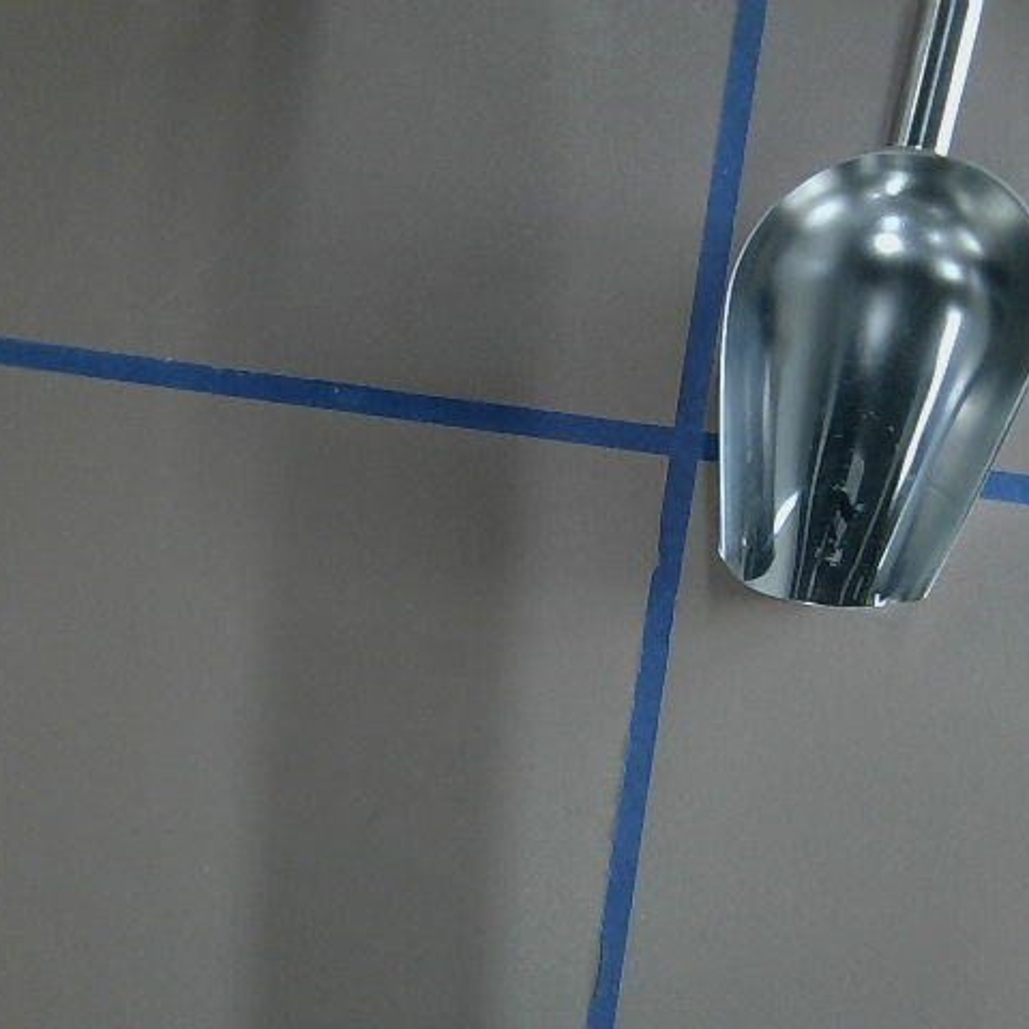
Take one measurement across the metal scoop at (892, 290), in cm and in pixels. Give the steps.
Actual size ≈ 19.3 cm
Edge pixels: (785, 600), (972, 59)
Size in pixels = √((972 − 785)² + (600 − 59)²) = 572 px
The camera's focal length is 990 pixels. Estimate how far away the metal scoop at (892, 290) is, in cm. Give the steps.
Depth = focal length × actual size / size in pixels = 990 × 19.3 / 572 = 33.4 cm
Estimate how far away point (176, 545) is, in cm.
36.1
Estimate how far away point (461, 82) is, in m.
0.35
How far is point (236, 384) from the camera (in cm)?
35.6
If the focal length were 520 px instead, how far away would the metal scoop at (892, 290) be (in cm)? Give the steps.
Depth = focal length × actual size / size in pixels = 520 × 19.3 / 572 = 17.5 cm
